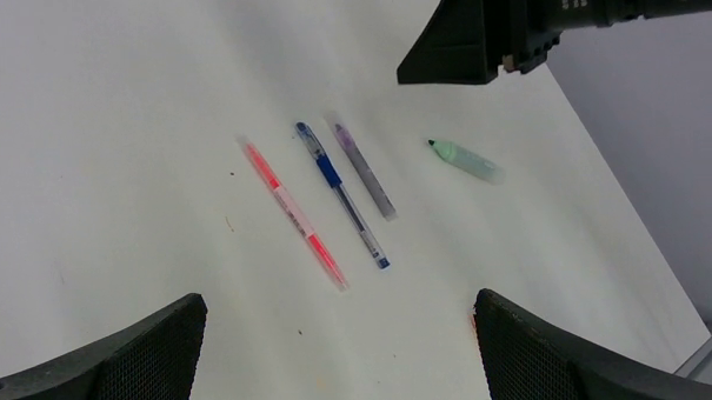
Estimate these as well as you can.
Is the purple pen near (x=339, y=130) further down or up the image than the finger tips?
Up.
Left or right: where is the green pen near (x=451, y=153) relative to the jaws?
Right.
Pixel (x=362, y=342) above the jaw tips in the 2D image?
No.
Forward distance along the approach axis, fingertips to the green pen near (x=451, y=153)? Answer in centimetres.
About 31.0 cm.
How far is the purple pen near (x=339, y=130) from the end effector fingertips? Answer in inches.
About 12.6 in.
